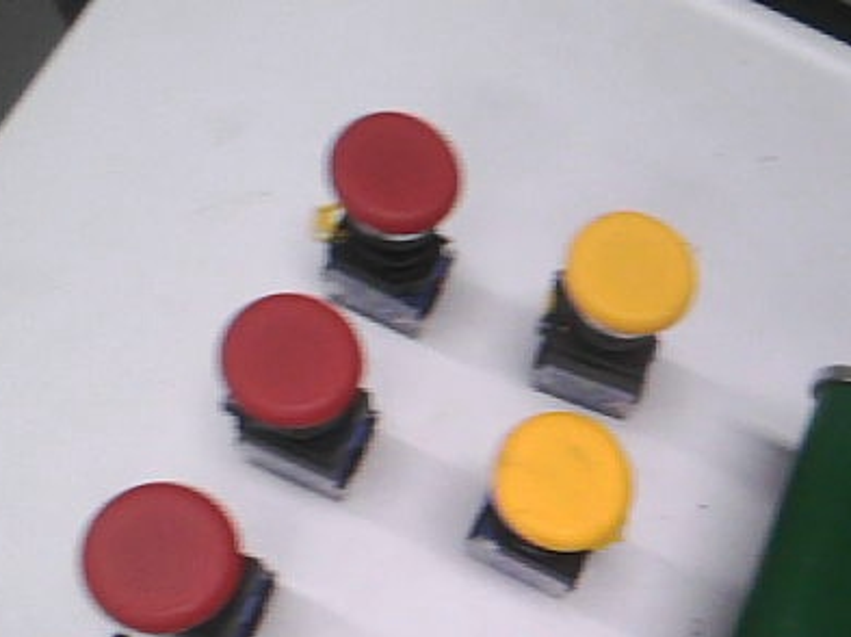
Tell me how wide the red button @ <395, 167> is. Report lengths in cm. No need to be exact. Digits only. 4
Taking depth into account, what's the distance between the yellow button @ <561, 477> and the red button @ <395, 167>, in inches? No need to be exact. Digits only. 4
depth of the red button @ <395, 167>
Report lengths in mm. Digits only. 306
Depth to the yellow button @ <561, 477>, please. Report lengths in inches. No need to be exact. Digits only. 11
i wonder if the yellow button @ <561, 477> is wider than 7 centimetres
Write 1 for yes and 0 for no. 0
